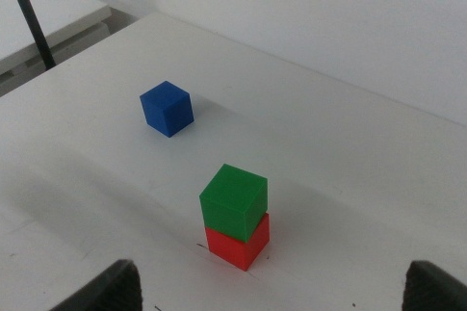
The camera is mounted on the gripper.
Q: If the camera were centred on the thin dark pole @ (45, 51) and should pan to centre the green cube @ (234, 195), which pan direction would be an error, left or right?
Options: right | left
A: left
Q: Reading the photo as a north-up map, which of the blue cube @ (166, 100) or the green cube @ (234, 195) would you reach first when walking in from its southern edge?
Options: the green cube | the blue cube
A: the green cube
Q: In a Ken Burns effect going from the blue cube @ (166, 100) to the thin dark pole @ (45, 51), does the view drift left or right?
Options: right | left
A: left
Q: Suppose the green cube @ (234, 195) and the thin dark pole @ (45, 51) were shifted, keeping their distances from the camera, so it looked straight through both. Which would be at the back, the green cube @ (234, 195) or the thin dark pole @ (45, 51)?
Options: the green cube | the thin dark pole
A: the thin dark pole
